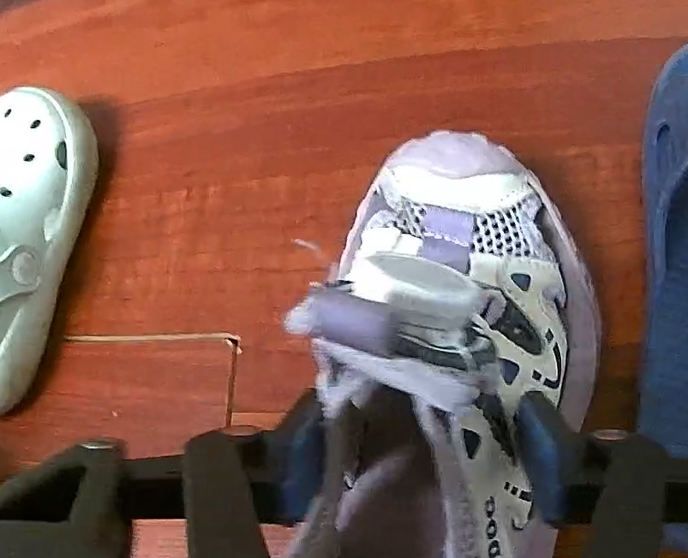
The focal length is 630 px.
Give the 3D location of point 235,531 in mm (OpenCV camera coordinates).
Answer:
(-13, 30, 71)

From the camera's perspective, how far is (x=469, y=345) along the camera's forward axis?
0.423 feet

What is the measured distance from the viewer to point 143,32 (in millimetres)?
350

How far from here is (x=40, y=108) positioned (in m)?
0.283

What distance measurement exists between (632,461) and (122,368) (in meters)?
0.214

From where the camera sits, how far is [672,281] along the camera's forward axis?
0.606ft

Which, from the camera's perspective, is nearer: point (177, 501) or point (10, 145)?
point (177, 501)

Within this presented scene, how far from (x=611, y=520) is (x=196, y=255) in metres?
0.222

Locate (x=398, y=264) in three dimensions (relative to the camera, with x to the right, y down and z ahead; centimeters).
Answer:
(1.2, -0.3, 14.0)

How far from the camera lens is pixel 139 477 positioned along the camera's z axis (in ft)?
0.294

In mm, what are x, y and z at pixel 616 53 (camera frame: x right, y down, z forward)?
(121, -102, 256)

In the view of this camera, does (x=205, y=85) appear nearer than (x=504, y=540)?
No

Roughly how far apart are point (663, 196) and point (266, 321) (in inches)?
5.84

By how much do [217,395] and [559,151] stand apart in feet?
0.539

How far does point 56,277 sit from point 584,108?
24.1 centimetres

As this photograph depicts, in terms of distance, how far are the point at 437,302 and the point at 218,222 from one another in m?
0.158

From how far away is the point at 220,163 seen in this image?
284 millimetres

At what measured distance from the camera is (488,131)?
25.4cm

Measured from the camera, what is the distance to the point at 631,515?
2.67 inches

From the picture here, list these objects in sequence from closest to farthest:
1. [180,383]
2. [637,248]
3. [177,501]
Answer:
[177,501] → [637,248] → [180,383]

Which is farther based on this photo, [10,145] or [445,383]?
[10,145]

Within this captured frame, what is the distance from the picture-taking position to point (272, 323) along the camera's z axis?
0.790ft

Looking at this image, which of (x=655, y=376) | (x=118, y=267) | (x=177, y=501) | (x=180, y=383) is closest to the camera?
(x=177, y=501)
